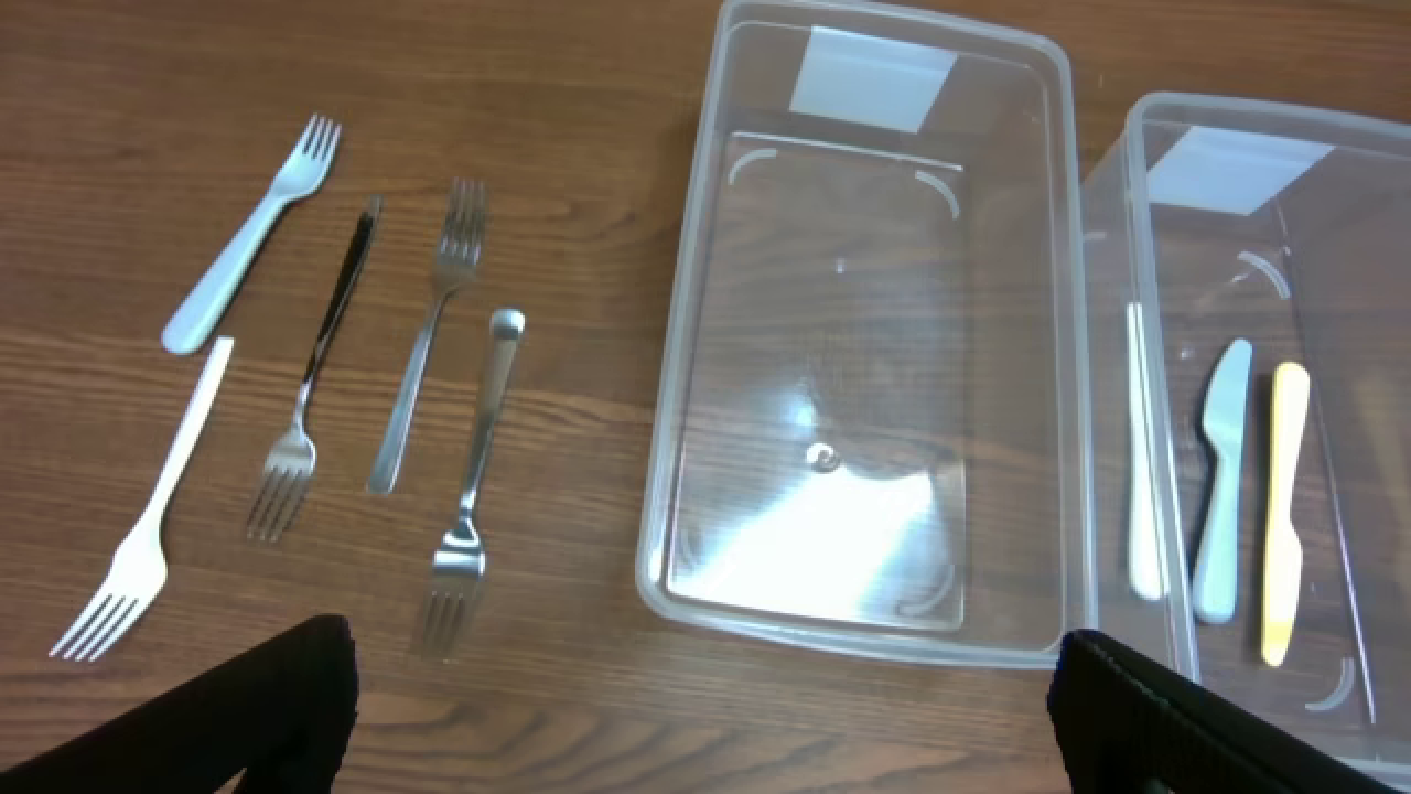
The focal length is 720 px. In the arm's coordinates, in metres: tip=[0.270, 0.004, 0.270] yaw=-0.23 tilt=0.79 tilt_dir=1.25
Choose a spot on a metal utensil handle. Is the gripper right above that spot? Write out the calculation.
Metal utensil handle: at (508, 323)
Going straight down, the gripper lands at: (655, 647)
Error right in the image ≈ -0.089 m
Error up in the image ≈ 0.172 m
Image right, in the arm's axes = (cos(yaw), sin(yaw)) = (cos(-0.23), sin(-0.23)) = (0.974, -0.228)
Image up, in the arm's axes = (-sin(yaw), cos(yaw)) = (0.228, 0.974)
Move = error right × image right + error up × image up = -0.089 × (0.974, -0.228) + 0.172 × (0.228, 0.974) = (-0.047, 0.188) m
Goal = tip + move = (0.270, 0.004) + (-0.047, 0.188) = (0.223, 0.192) m
Distance to move = √((-0.047)² + 0.188²) = 0.194 m
Lined up (within 0.02 m)? 0.194 ≥ 0.02, so no
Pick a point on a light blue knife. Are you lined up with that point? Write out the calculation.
Light blue knife: at (1222, 422)
Going straight down, the gripper lands at: (655, 647)
Error right in the image ≈ 0.321 m
Error up in the image ≈ 0.124 m
Image right, in the arm's axes = (cos(yaw), sin(yaw)) = (cos(-0.23), sin(-0.23)) = (0.974, -0.228)
Image up, in the arm's axes = (-sin(yaw), cos(yaw)) = (0.228, 0.974)
Move = error right × image right + error up × image up = 0.321 × (0.974, -0.228) + 0.124 × (0.228, 0.974) = (0.341, 0.048) m
Goal = tip + move = (0.270, 0.004) + (0.341, 0.048) = (0.611, 0.052) m
Distance to move = √(0.341² + 0.048²) = 0.344 m
Lined up (within 0.02 m)? 0.344 ≥ 0.02, so no
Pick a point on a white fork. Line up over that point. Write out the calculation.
White fork: at (300, 175)
Going straight down, the gripper lands at: (655, 647)
Error right in the image ≈ -0.218 m
Error up in the image ≈ 0.260 m
Image right, in the arm's axes = (cos(yaw), sin(yaw)) = (cos(-0.23), sin(-0.23)) = (0.974, -0.228)
Image up, in the arm's axes = (-sin(yaw), cos(yaw)) = (0.228, 0.974)
Move = error right × image right + error up × image up = -0.218 × (0.974, -0.228) + 0.260 × (0.228, 0.974) = (-0.153, 0.303) m
Goal = tip + move = (0.270, 0.004) + (-0.153, 0.303) = (0.117, 0.307) m
Distance to move = √((-0.153)² + 0.303²) = 0.339 m
Lined up before the move (within 0.02 m)? 0.339 ≥ 0.02, so no
